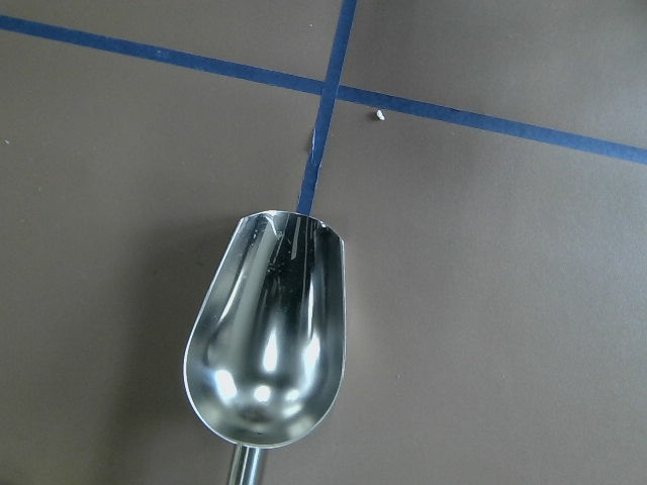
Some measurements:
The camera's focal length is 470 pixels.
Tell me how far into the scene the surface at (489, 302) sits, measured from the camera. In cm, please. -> 32.8
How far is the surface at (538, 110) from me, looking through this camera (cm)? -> 32.8
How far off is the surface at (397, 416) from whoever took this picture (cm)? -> 32.8
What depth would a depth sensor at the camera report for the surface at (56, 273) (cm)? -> 33.0
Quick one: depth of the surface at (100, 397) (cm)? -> 32.9
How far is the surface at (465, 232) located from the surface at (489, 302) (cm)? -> 5.2
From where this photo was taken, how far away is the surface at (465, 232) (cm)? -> 32.8
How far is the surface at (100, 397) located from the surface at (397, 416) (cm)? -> 21.0
